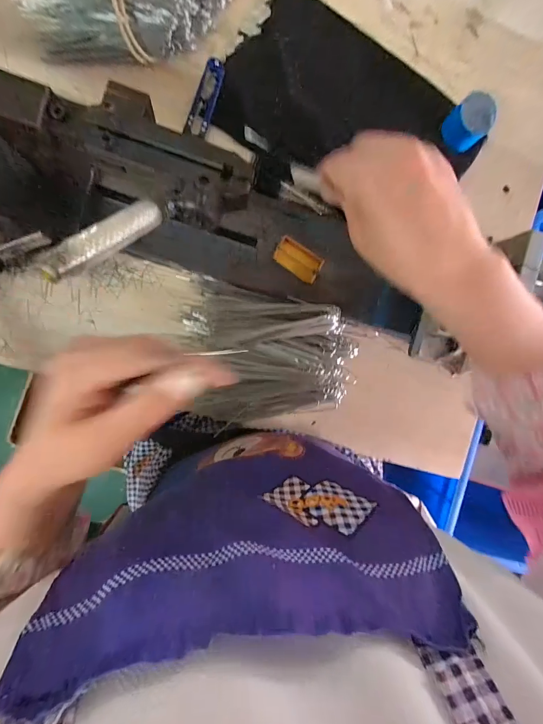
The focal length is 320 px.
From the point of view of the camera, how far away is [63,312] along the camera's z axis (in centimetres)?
37.1

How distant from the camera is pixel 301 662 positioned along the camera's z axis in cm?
13.9

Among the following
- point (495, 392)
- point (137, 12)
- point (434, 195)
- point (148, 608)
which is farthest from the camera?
point (137, 12)

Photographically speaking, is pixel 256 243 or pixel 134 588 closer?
pixel 134 588

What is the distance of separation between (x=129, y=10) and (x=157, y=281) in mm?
273

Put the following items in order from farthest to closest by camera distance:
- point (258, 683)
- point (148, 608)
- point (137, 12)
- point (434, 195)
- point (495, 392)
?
1. point (137, 12)
2. point (495, 392)
3. point (434, 195)
4. point (148, 608)
5. point (258, 683)

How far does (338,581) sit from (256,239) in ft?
1.04

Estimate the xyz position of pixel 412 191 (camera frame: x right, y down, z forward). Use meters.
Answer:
(0.083, -0.100, 0.190)

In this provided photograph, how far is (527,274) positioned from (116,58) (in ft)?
1.55

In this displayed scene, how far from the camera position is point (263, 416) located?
0.40 m

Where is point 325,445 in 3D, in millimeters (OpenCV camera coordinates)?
(68, 104, 406)

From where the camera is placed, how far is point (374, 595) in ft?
0.56

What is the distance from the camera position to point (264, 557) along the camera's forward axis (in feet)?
0.58

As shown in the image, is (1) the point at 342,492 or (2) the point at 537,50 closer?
(1) the point at 342,492

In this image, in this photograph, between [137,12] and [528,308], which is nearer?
[528,308]

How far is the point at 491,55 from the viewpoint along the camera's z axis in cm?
43.5

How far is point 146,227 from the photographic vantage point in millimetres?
216

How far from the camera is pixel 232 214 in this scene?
1.138 ft

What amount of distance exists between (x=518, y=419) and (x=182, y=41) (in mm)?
498

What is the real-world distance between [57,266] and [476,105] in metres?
0.48

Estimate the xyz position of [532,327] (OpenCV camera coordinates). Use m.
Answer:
(0.166, -0.022, 0.205)

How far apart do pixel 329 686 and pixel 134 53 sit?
54.4cm

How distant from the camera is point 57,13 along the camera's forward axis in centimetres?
33.5
